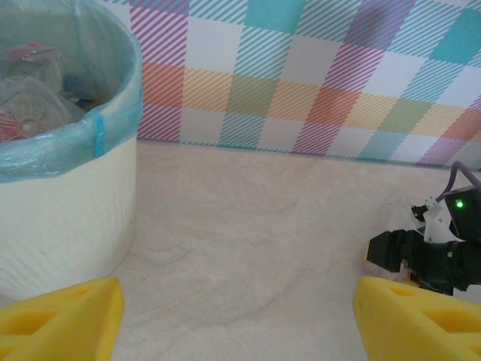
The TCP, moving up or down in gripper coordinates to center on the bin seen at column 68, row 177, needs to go 0.022 m down.
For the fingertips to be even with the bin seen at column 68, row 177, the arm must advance 0.134 m.
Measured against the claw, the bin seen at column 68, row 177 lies left.
